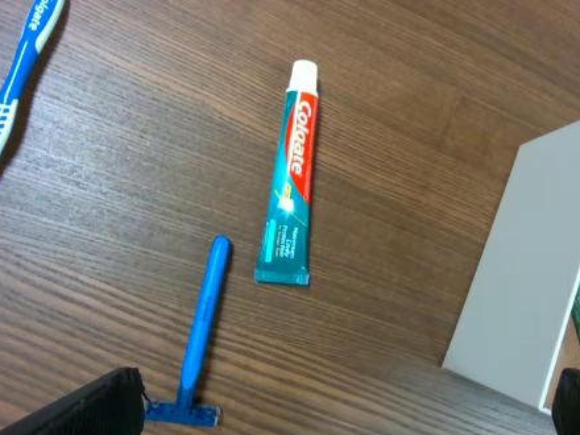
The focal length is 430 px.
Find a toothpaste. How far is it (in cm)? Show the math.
Location: (285, 252)
Endpoints: (282, 283), (292, 73)
Span in the image = sqrt((292 - 282)**2 + (283 - 73)**2) = 210 px
Real span ~ 13.5 cm
Distance from the camera = focal length * real span / span in the image = 430 * 13.5 / 210 = 27.6 cm
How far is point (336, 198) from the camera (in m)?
0.294
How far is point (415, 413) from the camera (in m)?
0.298
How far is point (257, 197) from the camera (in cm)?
27.9
